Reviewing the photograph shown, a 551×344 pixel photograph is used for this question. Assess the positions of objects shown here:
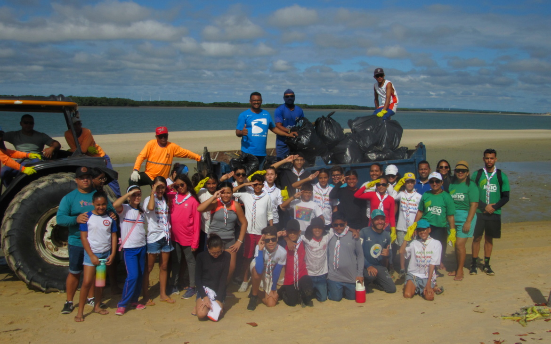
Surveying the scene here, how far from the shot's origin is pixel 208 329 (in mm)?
3943

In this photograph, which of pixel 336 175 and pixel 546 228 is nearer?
pixel 336 175

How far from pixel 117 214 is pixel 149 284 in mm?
1244

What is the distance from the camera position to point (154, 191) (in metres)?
4.41

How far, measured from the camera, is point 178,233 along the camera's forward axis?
4668 millimetres

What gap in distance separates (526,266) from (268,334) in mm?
4060

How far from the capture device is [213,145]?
21.0 m

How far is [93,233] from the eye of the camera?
13.3 ft

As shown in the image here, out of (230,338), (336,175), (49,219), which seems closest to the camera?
(230,338)

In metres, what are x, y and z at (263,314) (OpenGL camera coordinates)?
(-0.13, -1.51, -4.30)

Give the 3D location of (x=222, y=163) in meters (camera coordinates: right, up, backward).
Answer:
(-0.82, 0.13, -6.23)

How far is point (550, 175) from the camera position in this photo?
13.4 meters

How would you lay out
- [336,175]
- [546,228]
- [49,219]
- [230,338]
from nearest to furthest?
[230,338]
[49,219]
[336,175]
[546,228]

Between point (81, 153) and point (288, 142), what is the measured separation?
304cm

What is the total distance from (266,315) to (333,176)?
2.10 metres

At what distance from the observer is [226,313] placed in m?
4.34

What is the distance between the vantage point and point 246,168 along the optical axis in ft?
20.3

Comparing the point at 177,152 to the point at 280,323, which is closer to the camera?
the point at 280,323

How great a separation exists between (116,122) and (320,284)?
4335cm

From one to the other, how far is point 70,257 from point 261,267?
1991mm

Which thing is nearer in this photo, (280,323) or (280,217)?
(280,323)

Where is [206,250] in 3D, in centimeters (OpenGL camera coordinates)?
(-79, -90, -459)

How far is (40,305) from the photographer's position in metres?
4.27
